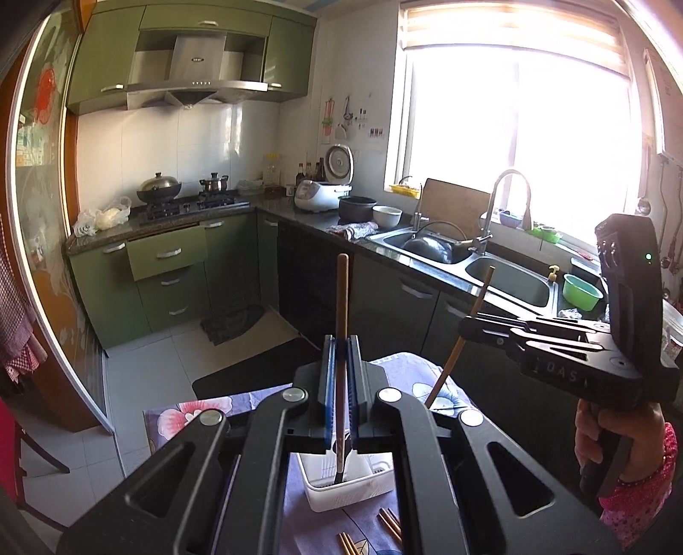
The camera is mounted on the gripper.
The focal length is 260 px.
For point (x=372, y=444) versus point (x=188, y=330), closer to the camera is point (x=372, y=444).
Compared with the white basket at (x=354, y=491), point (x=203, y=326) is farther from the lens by 146.0 centimeters.
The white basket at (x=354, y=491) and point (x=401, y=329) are 80.5 centimeters apart.
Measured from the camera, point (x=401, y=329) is 99.9 centimeters away.
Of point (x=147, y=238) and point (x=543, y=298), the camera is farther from point (x=147, y=238).
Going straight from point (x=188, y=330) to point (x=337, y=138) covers 173.9 centimeters.
